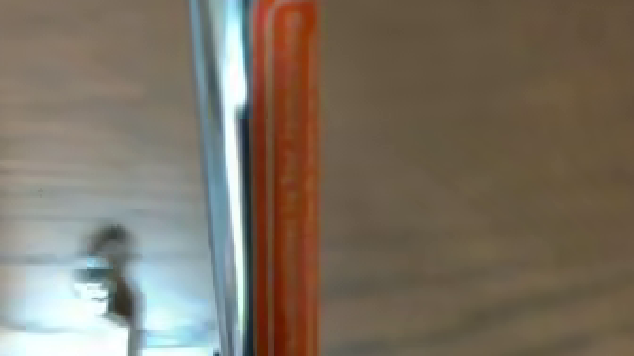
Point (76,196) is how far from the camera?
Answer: Depth: 229 mm.
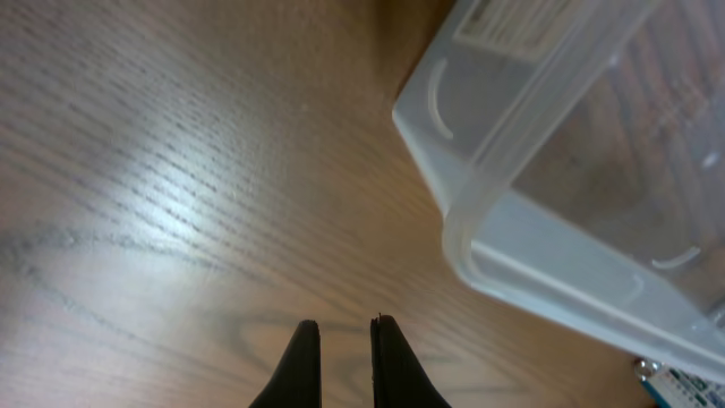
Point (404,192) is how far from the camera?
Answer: Depth: 202 mm.
